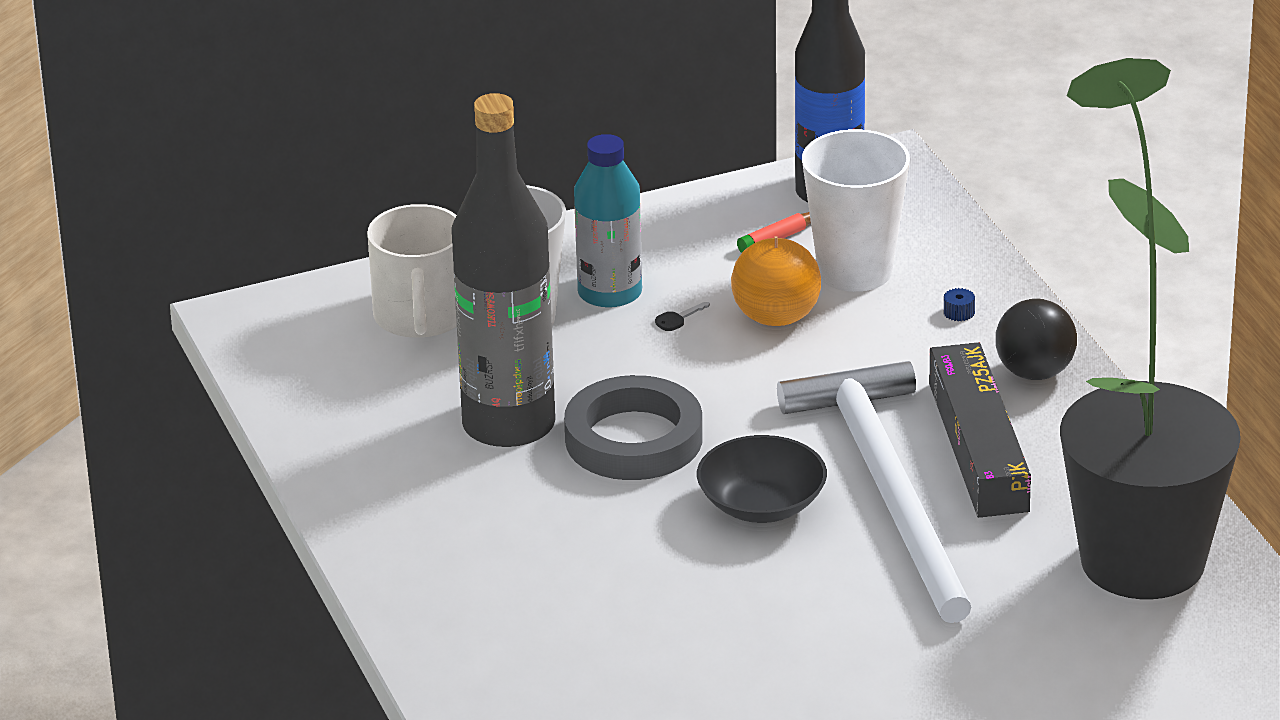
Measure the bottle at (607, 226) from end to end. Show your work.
True size ≈ 15.2 cm
Edge pixels: (604, 134), (610, 306)
Size in the image = √((610 − 604)² + (306 − 134)²) = 172 px
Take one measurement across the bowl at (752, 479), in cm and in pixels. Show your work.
True size ≈ 10.1 cm
Edge pixels: (697, 479), (825, 479)
Size in the image = 825 − 697 = 128 px
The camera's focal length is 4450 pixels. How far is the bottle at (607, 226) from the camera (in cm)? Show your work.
Distance from the camera = focal length × true size ÷ size in the image = 4450 × 15.2 ÷ 172 = 393.3 cm
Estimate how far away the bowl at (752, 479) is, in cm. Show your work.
Distance from the camera = focal length × true size ÷ size in the image = 4450 × 10.1 ÷ 128 = 351.1 cm
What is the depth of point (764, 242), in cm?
369.0
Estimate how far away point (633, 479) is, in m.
3.536
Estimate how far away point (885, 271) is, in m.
3.747
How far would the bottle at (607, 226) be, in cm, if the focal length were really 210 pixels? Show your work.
Distance from the camera = focal length × true size ÷ size in the image = 210 × 15.2 ÷ 172 = 18.6 cm
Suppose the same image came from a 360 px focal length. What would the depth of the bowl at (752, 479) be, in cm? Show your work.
Distance from the camera = focal length × true size ÷ size in the image = 360 × 10.1 ÷ 128 = 28.4 cm
